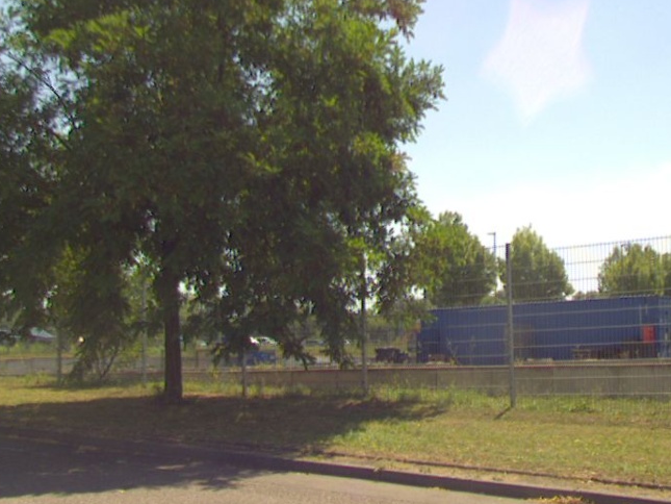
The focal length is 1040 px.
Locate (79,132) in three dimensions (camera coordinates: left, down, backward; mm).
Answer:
(3233, -1456, -13387)

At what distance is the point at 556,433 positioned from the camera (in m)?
10.9

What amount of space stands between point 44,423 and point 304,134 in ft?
16.9

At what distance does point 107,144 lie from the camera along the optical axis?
11.7 m

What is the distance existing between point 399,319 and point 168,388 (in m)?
4.84

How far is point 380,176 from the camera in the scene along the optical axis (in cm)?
1390

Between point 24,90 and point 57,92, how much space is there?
4.40 ft

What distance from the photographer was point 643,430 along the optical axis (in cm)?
1075

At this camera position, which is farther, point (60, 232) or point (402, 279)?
point (402, 279)

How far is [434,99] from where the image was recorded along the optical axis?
16248mm

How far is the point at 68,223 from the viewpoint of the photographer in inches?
481

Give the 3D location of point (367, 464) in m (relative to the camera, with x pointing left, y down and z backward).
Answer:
(-0.31, 1.97, -9.76)

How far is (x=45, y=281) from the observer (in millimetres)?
15377

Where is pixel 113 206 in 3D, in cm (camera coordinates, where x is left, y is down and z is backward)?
(245, -47, -1165)

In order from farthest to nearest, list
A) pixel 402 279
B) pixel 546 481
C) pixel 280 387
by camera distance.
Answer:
1. pixel 280 387
2. pixel 402 279
3. pixel 546 481

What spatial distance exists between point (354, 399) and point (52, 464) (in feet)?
16.5

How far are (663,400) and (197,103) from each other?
6911 mm

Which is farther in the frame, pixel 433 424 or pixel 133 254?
pixel 133 254

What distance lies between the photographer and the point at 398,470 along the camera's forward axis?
941cm

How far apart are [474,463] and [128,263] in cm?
627

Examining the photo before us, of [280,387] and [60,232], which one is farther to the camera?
[280,387]

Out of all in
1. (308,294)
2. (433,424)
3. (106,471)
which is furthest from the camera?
(308,294)

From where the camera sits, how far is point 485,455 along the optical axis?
31.9 feet
